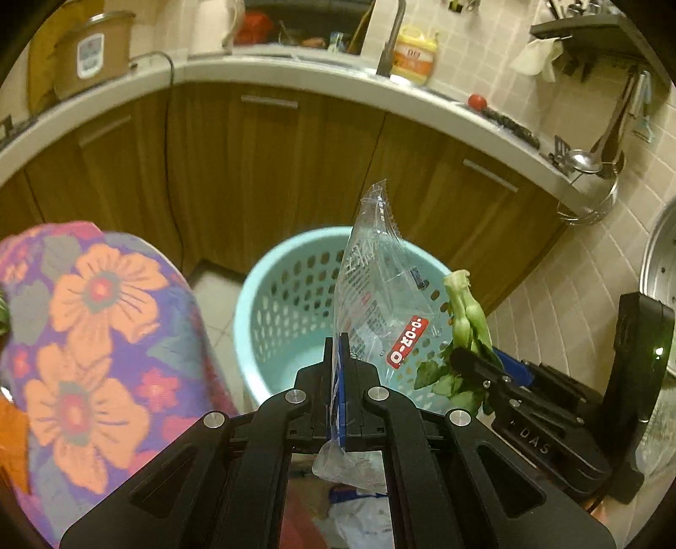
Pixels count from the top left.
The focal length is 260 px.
If you measured from the camera, would point (445, 237) or point (192, 419) be closer?
Answer: The closer one is point (192, 419).
Identify the one closer to the camera: point (490, 261) or point (404, 96).
Answer: Should be point (404, 96).
am i right that point (544, 243) is further from camera than point (156, 465)
True or false?
Answer: True
How far is point (505, 297) from where the picture was taken?
Answer: 670 mm.
how far away is point (192, 419) from point (404, 96)
Answer: Roughly 538 mm in a straight line.
